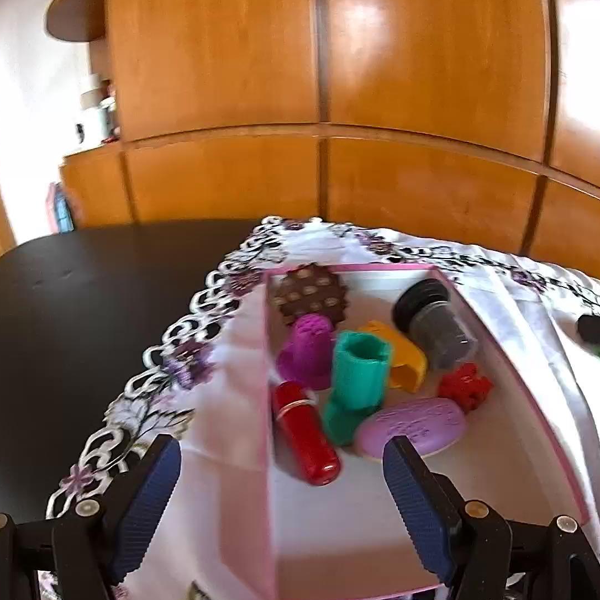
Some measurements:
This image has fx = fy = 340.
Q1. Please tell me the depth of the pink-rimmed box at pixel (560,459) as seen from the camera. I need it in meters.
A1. Depth: 0.155 m.

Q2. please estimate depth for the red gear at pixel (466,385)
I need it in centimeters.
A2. Maybe 22.5 cm.

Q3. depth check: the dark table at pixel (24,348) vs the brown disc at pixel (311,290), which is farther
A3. The dark table is further away.

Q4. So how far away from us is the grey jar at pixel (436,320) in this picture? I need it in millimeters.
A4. Somewhere near 248 mm.

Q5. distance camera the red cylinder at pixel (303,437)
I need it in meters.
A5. It's about 0.197 m away.

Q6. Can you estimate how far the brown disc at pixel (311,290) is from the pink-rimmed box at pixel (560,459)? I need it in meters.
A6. 0.230 m or so.

